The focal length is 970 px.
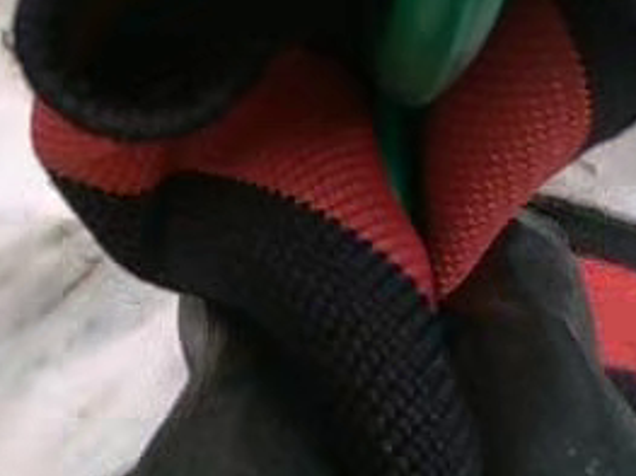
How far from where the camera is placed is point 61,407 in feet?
2.85

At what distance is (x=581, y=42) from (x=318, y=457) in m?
0.03

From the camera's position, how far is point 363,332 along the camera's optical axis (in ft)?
0.20

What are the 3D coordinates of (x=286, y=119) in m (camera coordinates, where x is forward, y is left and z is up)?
(0.067, 0.002, 0.008)

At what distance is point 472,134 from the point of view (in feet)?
0.23

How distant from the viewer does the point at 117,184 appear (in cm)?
7.1

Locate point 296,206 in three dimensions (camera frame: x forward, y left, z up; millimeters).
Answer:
(65, 1, 2)

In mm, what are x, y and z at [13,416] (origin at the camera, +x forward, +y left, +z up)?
(863, 273, -161)

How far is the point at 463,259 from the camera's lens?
0.254 ft

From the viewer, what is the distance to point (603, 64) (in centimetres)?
6.6

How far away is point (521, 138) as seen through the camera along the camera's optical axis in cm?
7.0

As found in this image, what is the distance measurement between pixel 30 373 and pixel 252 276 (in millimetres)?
875

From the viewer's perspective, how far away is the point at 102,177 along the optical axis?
0.229ft

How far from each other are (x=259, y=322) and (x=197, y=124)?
0.046 ft

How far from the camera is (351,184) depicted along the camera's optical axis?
6.6 cm
